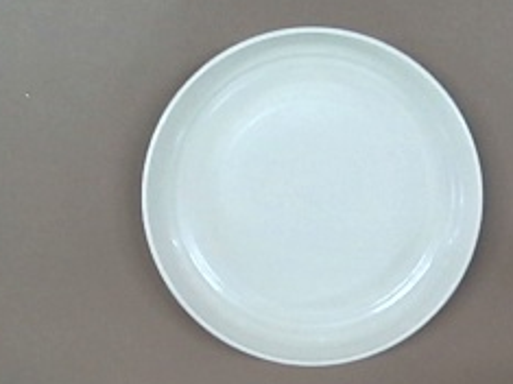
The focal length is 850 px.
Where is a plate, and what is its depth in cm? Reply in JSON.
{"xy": [313, 171], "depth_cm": 50.8}
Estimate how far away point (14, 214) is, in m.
0.52
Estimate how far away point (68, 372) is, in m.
0.55
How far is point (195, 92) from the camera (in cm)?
48.0
